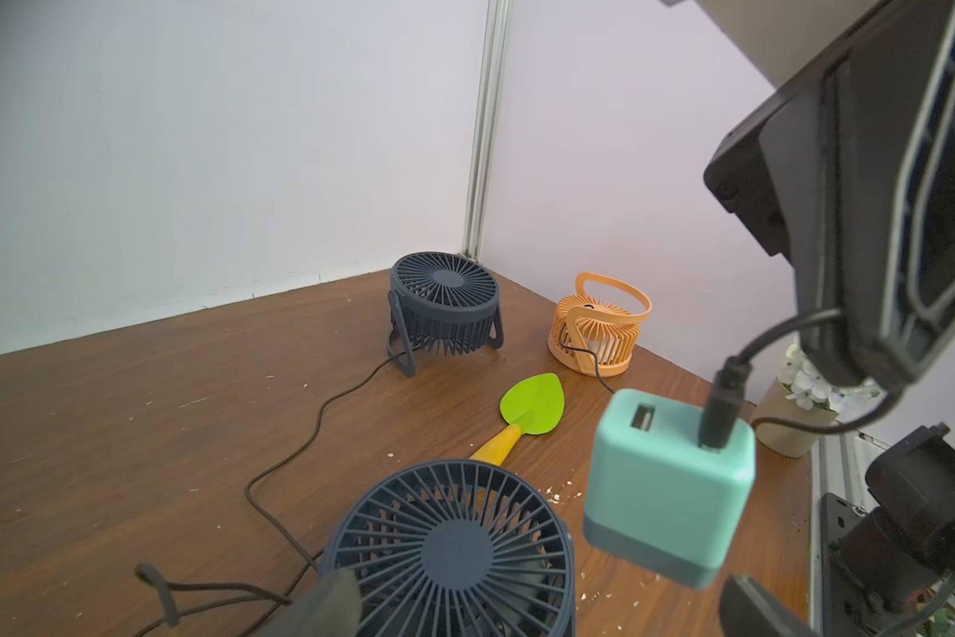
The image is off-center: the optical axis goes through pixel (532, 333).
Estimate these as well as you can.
Operator: Can you work out the 3D position of the green trowel relative to the camera? Please use x right, y down, z forward and give the numbers in metres.
Robot: [-0.001, 0.046, 0.448]
